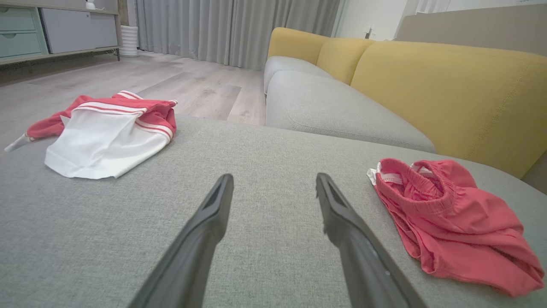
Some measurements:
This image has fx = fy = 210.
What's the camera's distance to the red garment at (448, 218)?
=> about 212 millimeters
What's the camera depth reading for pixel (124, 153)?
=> about 268 millimeters
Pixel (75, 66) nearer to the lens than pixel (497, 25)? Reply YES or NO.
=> NO
